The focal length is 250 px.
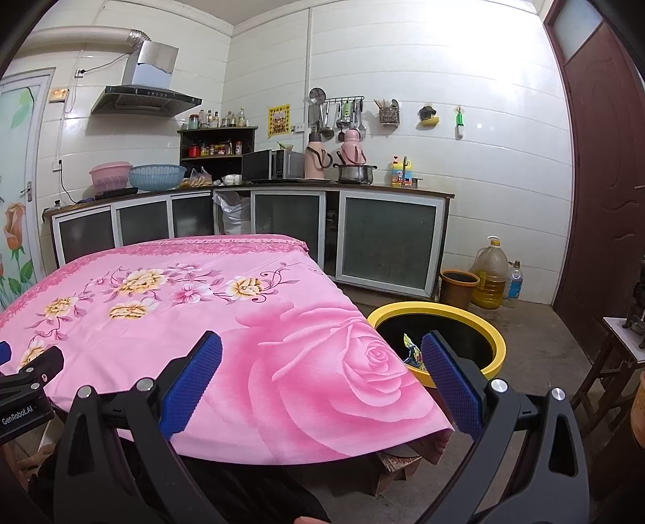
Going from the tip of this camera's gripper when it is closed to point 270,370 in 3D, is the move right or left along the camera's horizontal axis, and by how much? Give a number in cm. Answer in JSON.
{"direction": "left", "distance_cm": 5.6}

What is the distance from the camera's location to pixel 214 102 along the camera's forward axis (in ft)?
7.224

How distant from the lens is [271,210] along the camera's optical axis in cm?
172.5

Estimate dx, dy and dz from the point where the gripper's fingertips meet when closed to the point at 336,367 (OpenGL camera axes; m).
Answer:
(0.014, -0.077, -0.120)

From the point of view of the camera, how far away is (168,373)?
7.1cm

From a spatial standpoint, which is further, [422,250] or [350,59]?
[350,59]

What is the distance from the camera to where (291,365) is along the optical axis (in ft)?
0.816

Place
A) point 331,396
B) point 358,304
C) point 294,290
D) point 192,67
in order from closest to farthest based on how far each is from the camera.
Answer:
point 331,396
point 294,290
point 358,304
point 192,67

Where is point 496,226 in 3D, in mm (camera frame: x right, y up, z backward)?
(1325, 270, -1538)

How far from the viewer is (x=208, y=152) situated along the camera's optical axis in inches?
86.66

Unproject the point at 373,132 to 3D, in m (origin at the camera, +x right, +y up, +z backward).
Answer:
(0.407, 1.035, -1.764)

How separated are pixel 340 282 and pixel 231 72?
106.13 inches

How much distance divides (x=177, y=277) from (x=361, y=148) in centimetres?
165.7

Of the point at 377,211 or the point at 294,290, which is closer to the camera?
the point at 294,290

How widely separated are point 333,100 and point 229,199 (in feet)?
4.091

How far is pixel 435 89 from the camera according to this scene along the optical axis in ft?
4.724

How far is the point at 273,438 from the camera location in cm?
16.9

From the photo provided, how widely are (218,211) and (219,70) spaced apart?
1867mm

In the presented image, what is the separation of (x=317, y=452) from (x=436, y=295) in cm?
137.9

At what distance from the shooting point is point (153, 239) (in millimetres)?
1483

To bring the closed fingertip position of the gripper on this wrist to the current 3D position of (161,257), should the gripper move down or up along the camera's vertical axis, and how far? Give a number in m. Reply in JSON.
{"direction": "up", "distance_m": 0.048}

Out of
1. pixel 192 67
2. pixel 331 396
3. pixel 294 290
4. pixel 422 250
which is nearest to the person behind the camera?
pixel 331 396

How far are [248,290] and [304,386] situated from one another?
264 millimetres

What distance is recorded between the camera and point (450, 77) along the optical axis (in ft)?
4.426

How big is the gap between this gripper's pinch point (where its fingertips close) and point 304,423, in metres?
0.122

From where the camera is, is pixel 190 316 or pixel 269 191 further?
pixel 269 191

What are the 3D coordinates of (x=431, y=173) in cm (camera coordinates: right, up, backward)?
(83.1, 67.2, -166.4)
